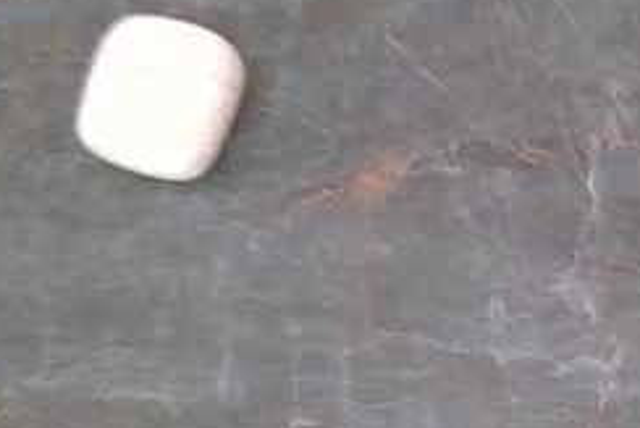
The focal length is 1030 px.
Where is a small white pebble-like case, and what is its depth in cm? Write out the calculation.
Location: (161, 90)
Edges: (135, 173), (186, 21)
Span in pixels = sqrt((186 - 135)^2 + (173 - 21)^2) = 160 px
Actual span ≈ 4.6 cm
Depth = focal length * actual span / span in pixels = 1030 * 4.6 / 160 = 29.6 cm
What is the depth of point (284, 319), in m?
0.29
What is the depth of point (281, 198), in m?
0.30
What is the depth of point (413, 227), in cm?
28.9
